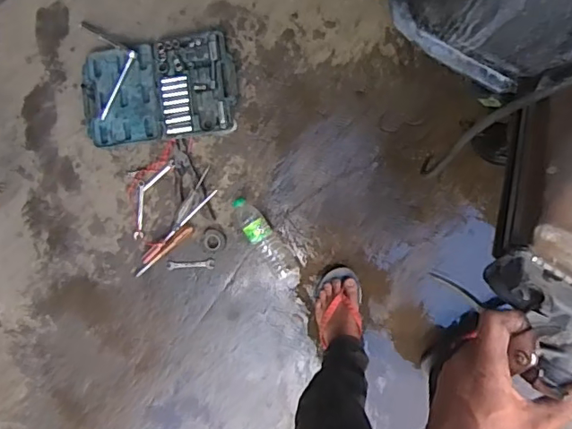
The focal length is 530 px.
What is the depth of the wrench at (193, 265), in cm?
136.9
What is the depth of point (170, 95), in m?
1.304
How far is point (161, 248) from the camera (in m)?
1.355
